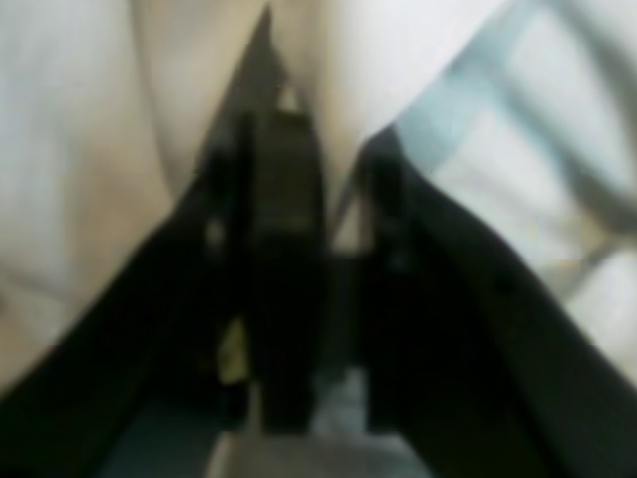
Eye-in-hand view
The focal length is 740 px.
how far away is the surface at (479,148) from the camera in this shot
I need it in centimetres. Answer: 16.5 centimetres.
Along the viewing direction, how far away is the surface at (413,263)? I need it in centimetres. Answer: 9.2 centimetres.
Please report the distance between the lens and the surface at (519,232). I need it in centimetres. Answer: 16.1 centimetres.
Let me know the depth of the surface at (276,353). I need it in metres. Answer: 0.098 metres.
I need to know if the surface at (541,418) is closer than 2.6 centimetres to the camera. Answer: No.
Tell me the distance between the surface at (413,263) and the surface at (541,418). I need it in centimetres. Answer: 3.1 centimetres.
